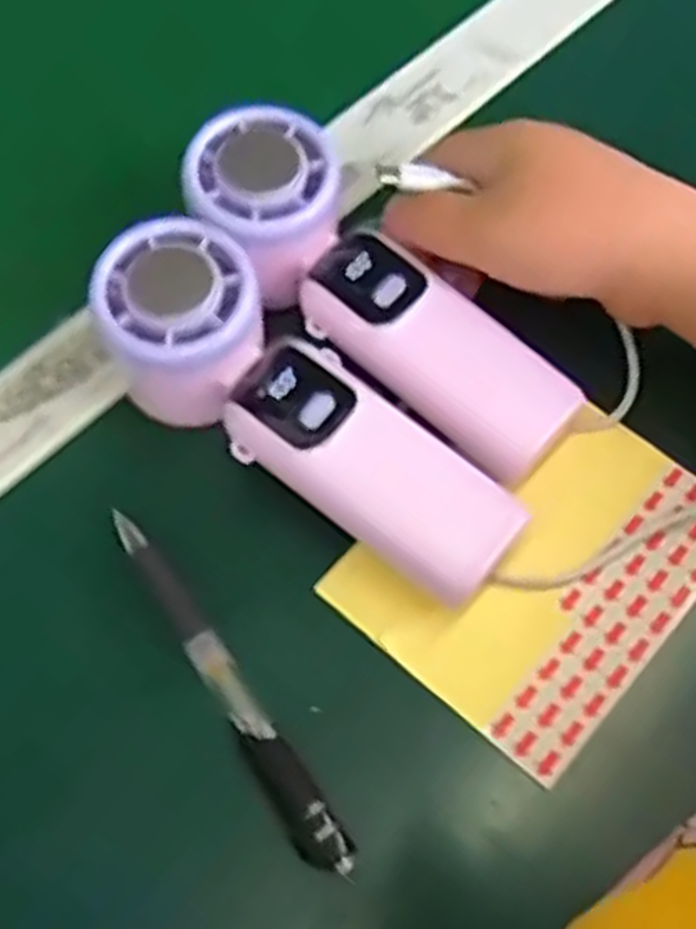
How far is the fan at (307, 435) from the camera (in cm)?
33.6
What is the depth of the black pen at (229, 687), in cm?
32.4
